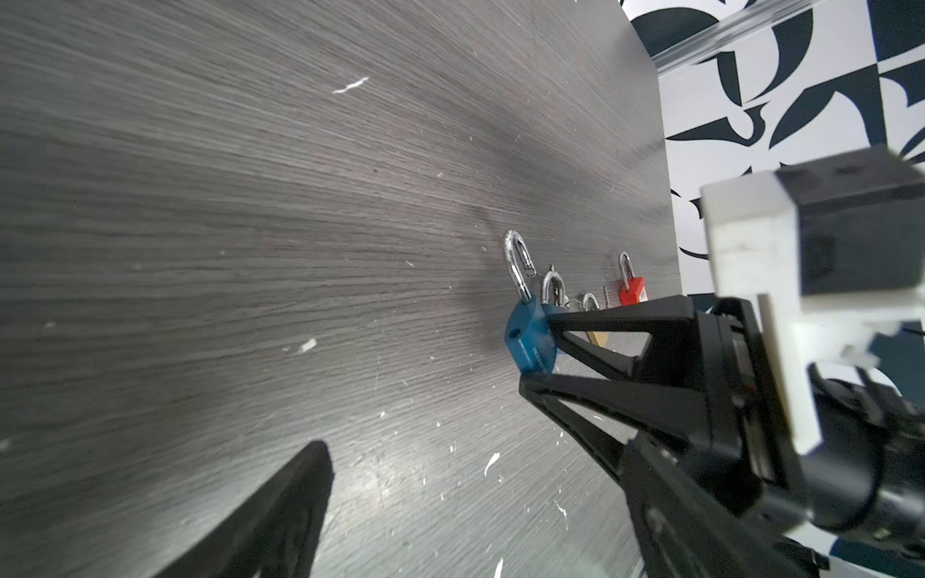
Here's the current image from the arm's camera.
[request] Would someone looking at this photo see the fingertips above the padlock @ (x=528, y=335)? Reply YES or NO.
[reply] NO.
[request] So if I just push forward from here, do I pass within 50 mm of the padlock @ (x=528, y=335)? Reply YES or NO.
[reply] YES.
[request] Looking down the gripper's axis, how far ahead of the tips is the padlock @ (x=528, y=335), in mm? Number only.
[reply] 76
